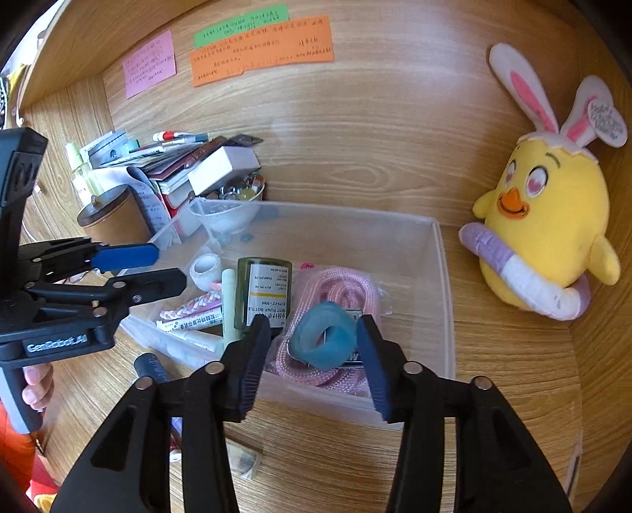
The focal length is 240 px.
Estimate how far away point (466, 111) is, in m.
0.196
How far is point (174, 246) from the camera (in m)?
0.232
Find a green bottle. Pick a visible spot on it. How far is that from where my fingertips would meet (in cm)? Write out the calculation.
Where the fingertips would meet: at (313, 329), depth: about 12.9 cm
Green bottle: at (264, 280), depth: about 16.0 cm
Ahead = object depth - fingertip depth = 16.0 - 12.9 = 3.1 cm
Right of the fingertips: about -3.2 cm
Down from the fingertips: about -2.4 cm
Distance = sqrt(ahead^2 + right^2 + down^2) = sqrt(3.1^2 + (-3.2)^2 + (-2.4)^2) = 5.1 cm
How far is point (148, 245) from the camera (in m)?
0.163
